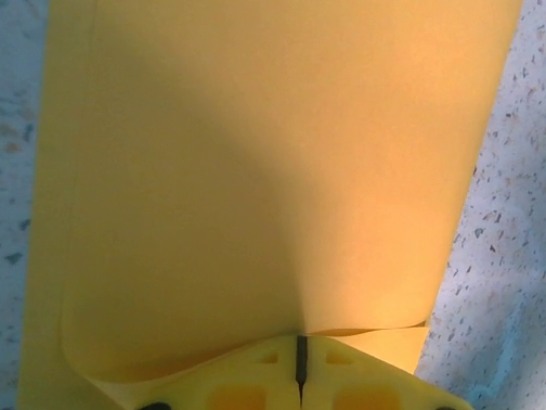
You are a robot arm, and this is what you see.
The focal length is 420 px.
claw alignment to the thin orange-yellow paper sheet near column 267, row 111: 0.7 cm left and 5.3 cm up.
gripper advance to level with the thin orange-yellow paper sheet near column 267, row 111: 0.8 cm.
